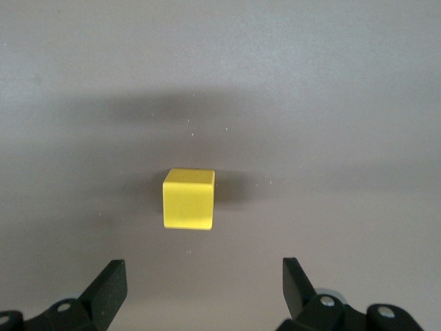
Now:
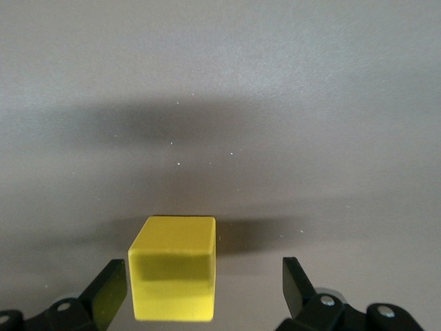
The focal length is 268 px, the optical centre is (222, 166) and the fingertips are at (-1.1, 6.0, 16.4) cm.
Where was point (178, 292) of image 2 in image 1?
[191, 210]
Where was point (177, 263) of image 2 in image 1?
[191, 192]
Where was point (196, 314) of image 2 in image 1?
[201, 224]
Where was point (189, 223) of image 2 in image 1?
[197, 173]
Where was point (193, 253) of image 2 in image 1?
[201, 187]
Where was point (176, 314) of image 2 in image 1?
[189, 223]
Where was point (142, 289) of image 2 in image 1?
[170, 207]
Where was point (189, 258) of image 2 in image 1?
[199, 189]
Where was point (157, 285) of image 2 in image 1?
[179, 204]
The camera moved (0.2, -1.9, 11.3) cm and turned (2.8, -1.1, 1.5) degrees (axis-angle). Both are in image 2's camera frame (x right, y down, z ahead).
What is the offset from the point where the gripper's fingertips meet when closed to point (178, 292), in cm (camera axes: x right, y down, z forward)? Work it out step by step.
Match in image 1: (191, 210)
Lens distortion: small
Without the rotation = (191, 210) rotated by (-2.8, 1.1, -1.5) degrees = (197, 224)
Parallax in y = 224 − 292 = -68 px
Pixels from centre = 224 − 166 = 58 px
Depth = (focal length × move down − pixels from centre × move ahead) / parallax = (268 × (-1.9) − 58 × 11.3) / (-68) = (-509.2 − 655.4) / (-68) = -1164.6 / (-68) = 17.1 cm
Right of the camera = (x − centre x) × depth / focal length = (178 − 222) × 17.1 / 268 = -2.8 cm
Down from the camera = (y − centre y) × depth / focal length = (292 − 166) × 17.1 / 268 = 8.0 cm
From the fingertips = (right, down, depth) − fingertips = (-2.8, 8.0, 17.1) − (-1.1, 6.0, 16.4) = (-1.7, 2.0, 0.7) cm
Between the fingers? no
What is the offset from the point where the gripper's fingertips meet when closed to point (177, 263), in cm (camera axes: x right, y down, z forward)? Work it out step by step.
Match in image 1: (191, 192)
Lens distortion: small
Without the rotation = (191, 192) rotated by (-2.8, 1.1, -1.5) degrees = (197, 206)
Parallax in y = 206 − 263 = -57 px
Pixels from centre = 206 − 166 = 40 px
Depth = (focal length × move down − pixels from centre × move ahead) / parallax = (268 × (-1.9) − 40 × 11.3) / (-57) = (-509.2 − 452) / (-57) = -961.2 / (-57) = 16.9 cm
Right of the camera = (x − centre x) × depth / focal length = (177 − 222) × 16.9 / 268 = -2.8 cm
Down from the camera = (y − centre y) × depth / focal length = (263 − 166) × 16.9 / 268 = 6.1 cm
From the fingertips = (right, down, depth) − fingertips = (-2.8, 6.1, 16.9) − (-1.1, 6.0, 16.4) = (-1.7, 0.1, 0.5) cm
Between the fingers? maybe
